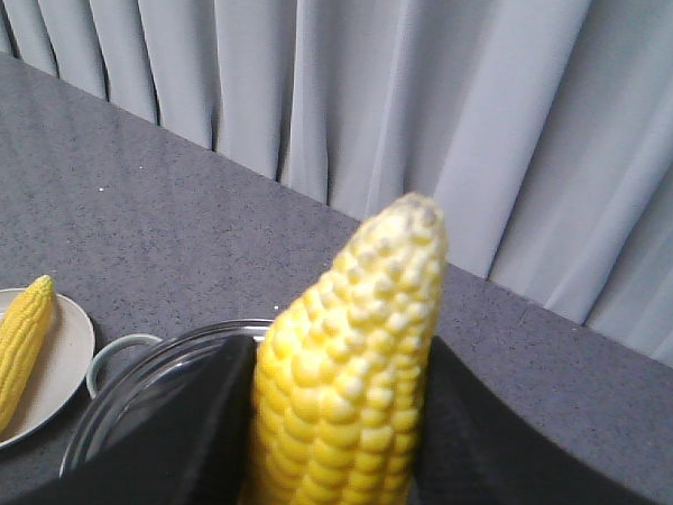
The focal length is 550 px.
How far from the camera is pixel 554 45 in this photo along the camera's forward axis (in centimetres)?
50.7

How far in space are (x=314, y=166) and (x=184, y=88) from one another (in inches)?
9.64

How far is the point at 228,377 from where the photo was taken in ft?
0.32

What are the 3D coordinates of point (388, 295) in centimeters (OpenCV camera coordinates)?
(0.9, 0.8, 9.8)

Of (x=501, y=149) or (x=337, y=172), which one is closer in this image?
(x=501, y=149)

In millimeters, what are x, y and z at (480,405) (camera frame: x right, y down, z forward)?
(23, 24, 90)

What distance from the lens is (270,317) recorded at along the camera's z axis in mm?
658

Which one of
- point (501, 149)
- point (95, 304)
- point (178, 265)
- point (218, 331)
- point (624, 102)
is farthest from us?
point (178, 265)

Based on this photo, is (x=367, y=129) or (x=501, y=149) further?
(x=367, y=129)

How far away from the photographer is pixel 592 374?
24.68 inches

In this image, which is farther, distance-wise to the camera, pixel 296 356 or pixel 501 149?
pixel 501 149

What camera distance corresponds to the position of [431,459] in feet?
0.33

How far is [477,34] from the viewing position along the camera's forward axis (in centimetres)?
56.8

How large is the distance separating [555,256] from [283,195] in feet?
1.26

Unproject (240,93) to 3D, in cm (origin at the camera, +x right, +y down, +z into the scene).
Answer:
(-13.3, -22.1, 76.8)

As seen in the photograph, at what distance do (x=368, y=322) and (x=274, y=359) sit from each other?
21 millimetres

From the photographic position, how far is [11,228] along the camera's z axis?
2.441 ft

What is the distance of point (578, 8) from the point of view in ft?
1.58

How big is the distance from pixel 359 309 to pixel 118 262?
2.204 feet

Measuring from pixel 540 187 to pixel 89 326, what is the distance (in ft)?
1.71

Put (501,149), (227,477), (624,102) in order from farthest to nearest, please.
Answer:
(501,149) > (624,102) > (227,477)

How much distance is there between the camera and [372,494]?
10.2 centimetres

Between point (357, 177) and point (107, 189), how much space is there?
0.36 metres
